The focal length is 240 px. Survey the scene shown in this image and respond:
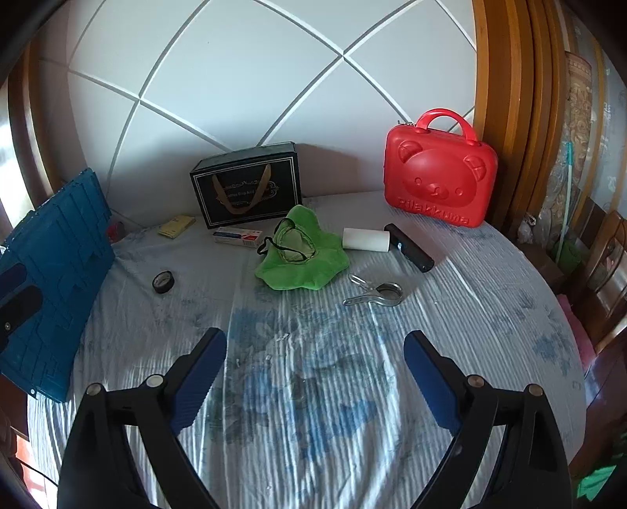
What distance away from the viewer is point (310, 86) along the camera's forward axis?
1.720ft

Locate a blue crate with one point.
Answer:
(51, 274)

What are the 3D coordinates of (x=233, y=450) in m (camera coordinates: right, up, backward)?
(-0.110, -0.253, -0.243)

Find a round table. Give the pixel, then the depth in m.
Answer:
[490,313], 0.367 m

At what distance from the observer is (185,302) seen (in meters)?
0.45

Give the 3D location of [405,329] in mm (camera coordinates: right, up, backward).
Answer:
(153, -108, -372)

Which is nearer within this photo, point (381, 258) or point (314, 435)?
point (314, 435)

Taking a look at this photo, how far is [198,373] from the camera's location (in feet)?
0.27

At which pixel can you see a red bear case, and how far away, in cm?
[439, 180], 49.3 cm

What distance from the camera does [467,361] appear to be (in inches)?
12.18

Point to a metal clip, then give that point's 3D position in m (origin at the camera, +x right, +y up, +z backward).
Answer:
(376,294), at (0.110, -0.050, -0.408)

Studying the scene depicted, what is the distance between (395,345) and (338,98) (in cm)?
63.1

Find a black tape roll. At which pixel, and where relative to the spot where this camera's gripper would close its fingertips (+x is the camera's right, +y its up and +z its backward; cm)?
(163, 281), offset (-34.2, 0.0, -34.3)

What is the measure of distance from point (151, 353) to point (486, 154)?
2.699ft

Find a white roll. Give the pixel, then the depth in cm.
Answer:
(366,239), 50.0 cm

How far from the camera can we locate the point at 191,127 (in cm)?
54.4

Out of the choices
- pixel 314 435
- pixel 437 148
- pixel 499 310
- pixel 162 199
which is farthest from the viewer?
pixel 162 199

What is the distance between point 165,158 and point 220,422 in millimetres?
713

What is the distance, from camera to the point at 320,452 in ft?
0.80

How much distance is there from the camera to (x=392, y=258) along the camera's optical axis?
49.9 cm

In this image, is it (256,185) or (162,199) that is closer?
(256,185)

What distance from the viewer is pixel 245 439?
0.26 metres

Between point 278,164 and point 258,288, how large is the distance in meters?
0.30
